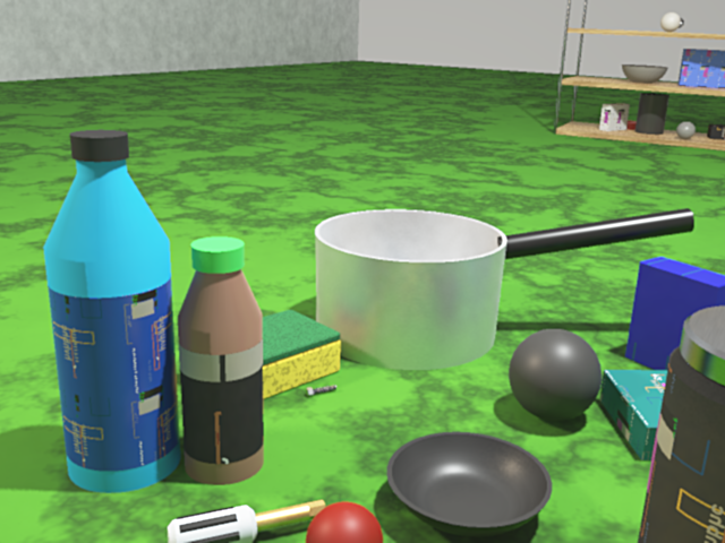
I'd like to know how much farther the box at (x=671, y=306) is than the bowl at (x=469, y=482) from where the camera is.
approx. 145 mm
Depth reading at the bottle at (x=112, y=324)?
approx. 420 mm
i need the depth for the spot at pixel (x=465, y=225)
approx. 727 mm
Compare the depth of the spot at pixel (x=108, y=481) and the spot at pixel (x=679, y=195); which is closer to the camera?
the spot at pixel (x=108, y=481)
